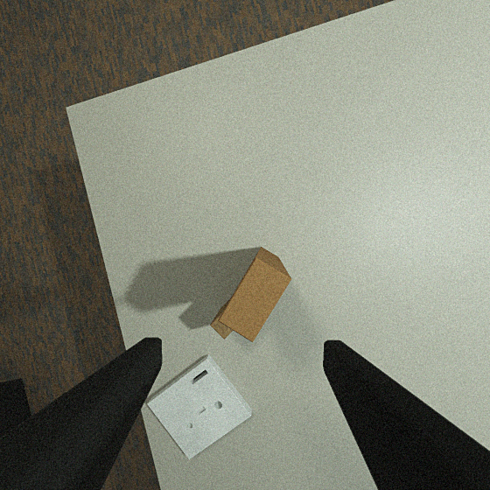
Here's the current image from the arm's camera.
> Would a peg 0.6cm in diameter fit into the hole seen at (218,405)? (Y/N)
Y
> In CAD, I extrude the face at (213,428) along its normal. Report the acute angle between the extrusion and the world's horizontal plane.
90 deg
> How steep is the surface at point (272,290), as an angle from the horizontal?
0 deg
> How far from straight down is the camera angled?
6 deg
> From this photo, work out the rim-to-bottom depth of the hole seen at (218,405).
0.9cm
